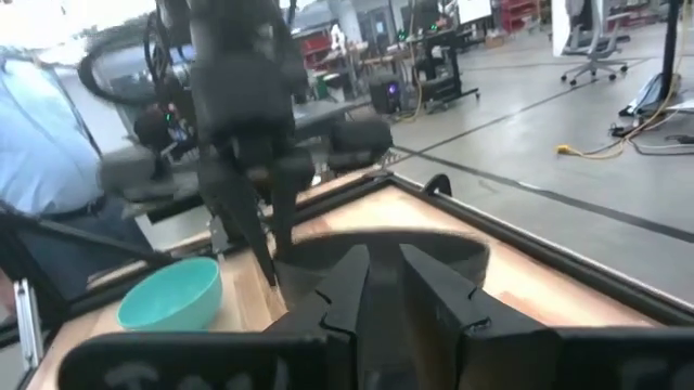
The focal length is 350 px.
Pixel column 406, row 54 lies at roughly 499.6 cm from the camera.
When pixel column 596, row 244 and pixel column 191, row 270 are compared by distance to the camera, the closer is pixel column 191, row 270.
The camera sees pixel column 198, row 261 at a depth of 57.7 cm.
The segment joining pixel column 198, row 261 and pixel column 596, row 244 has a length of 185.7 cm.
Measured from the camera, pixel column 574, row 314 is 38.6 cm away.
